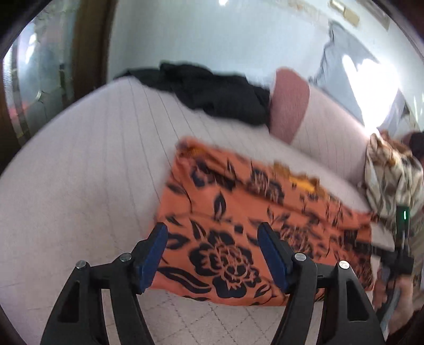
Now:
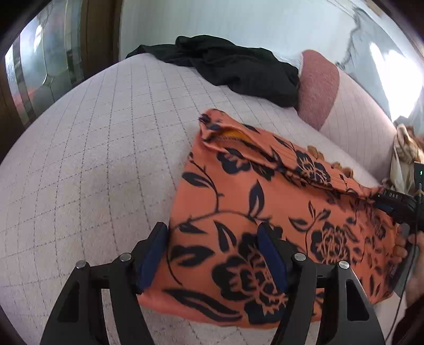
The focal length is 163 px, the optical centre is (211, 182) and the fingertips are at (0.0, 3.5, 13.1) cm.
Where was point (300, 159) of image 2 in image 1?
[255, 175]
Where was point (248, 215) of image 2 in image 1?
[214, 216]
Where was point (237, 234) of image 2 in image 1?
[206, 229]
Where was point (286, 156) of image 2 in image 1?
[243, 174]
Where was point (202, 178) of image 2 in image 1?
[179, 188]
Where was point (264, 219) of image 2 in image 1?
[226, 219]
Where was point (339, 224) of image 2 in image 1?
[299, 225]
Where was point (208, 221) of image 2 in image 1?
[185, 218]
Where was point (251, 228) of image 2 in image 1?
[216, 226]
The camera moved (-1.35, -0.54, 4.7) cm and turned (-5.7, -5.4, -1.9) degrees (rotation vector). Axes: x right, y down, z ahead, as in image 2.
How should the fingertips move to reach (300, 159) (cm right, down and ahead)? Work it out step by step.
In image 1: (255, 175)
Lens distortion: too large to triangulate
Depth by eye ~ 16.7 cm
Right of the camera ~ 10.3 cm
Down from the camera ~ -2.7 cm
Offset = (right, down, depth) - fingertips = (10.3, -2.7, 16.7) - (0.0, 3.5, 13.1) = (10.3, -6.2, 3.6) cm
Is that point where the fingertips would close? no
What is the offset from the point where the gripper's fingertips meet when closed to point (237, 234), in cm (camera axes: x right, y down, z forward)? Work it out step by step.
In image 1: (206, 229)
Lens distortion: too large to triangulate
Depth by eye ~ 11.4 cm
Right of the camera ~ 1.9 cm
Down from the camera ~ 3.8 cm
Offset = (right, down, depth) - fingertips = (1.9, 3.8, 11.4) - (0.0, 3.5, 13.1) = (1.9, 0.3, -1.7) cm
Is that point where the fingertips would close? yes
